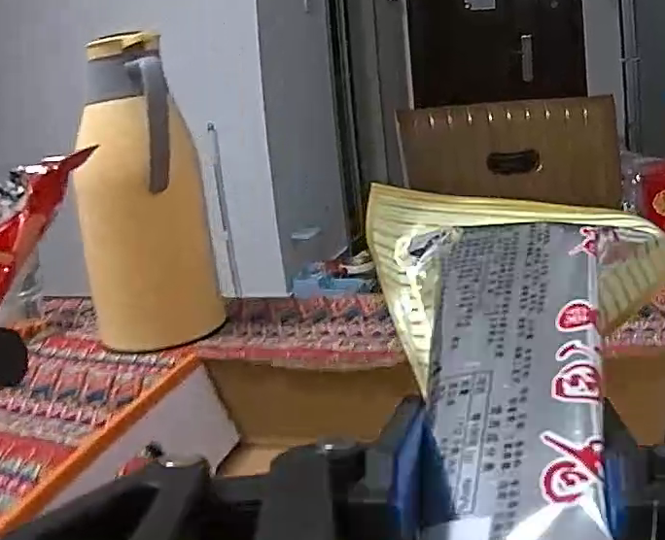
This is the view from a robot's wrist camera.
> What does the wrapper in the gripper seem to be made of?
It seems to be made of shiny plastic or foil-like film.
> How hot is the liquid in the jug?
I can't tell from the photo whether the jug holds any liquid or how hot it would be.
> What distance is there between the surface at (437, 51) and the spot at (271, 408), in meters? Leave out the unit.
4.66
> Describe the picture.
A gripper holds a silver and yellow snack-like package above an open box on a patterned cloth, with a yellow jug, a brown carton and a dark door behind.
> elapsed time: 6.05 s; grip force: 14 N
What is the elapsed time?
The elapsed time is 6.05 s.
> Is the surface at (589, 84) farther from the camera than the spot at (271, 408), or is it the other way around?
surface at (589, 84)
> Which has the lower depth value, the surface at (349, 197) or the surface at (437, 51)?
surface at (349, 197)
> What's the front-to-back distance from the surface at (119, 346) to the surface at (521, 147), relative to the camera, in meters? Leave out the unit.
0.50
